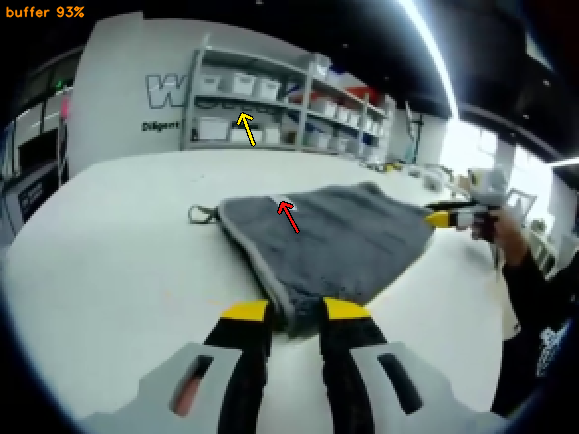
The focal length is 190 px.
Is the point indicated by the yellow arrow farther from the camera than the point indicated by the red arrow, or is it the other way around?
The point indicated by the yellow arrow

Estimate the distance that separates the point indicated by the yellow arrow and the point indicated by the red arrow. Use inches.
110.7 in

